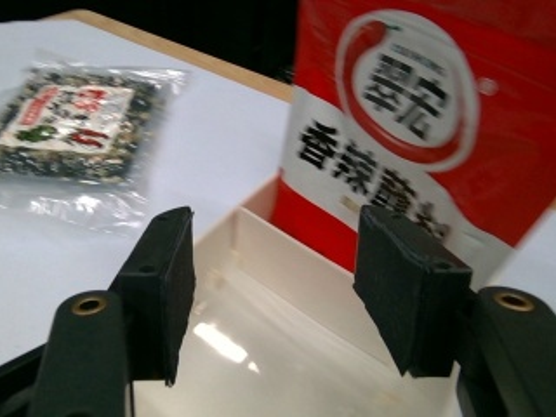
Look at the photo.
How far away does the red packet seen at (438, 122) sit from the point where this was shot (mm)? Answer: Around 166 mm.
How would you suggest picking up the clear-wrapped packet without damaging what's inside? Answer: Grip it gently, without crushing it
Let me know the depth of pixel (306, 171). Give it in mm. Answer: Around 242 mm.
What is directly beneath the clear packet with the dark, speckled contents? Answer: A white surface
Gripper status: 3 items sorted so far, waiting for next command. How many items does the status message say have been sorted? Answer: The status message says 3 items have been sorted so far.
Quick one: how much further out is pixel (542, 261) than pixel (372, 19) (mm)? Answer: Around 154 mm.
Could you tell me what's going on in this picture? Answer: Two black gripper fingers reach over a shiny, pale plastic bin. Packaged goods with Chinese writing sit around it on a white surface, one in a red and white bag and another in a clear wrapper. The background behind the table is dark.
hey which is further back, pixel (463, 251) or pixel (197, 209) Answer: Pixel (197, 209).
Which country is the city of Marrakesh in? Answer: Marrakesh is in Morocco.
